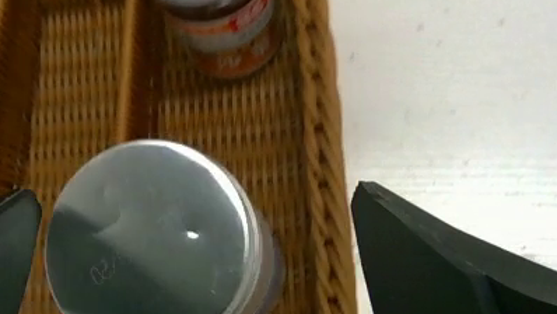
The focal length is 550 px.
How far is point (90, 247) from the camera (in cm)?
14.3
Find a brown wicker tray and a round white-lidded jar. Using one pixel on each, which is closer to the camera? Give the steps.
Brown wicker tray: pixel (84, 73), depth: about 34.8 cm
Round white-lidded jar: pixel (164, 262), depth: about 13.8 cm
Compare the depths: 13.8 < 34.8
Closer to the camera: round white-lidded jar
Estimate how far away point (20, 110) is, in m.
0.33
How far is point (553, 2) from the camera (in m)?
0.32
